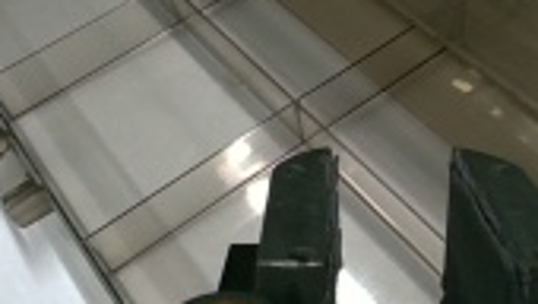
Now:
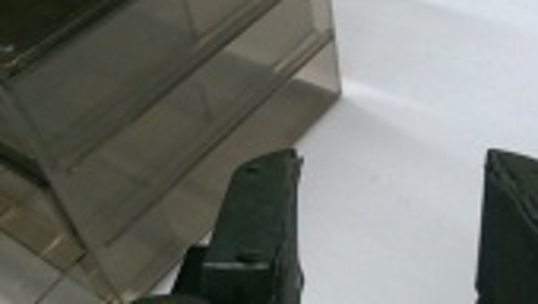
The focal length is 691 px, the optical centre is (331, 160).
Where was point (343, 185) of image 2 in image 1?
out of view
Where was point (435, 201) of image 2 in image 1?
out of view
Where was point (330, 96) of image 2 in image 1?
out of view
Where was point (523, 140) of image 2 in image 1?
out of view
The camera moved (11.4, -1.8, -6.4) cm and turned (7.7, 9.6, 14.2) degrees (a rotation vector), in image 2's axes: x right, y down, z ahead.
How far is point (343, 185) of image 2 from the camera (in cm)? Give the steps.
Same point in image 1: out of view, so can't triangulate
Depth ≈ 27.2 cm
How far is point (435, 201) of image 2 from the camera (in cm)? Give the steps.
Same point in image 1: out of view, so can't triangulate
Depth ≈ 26.1 cm
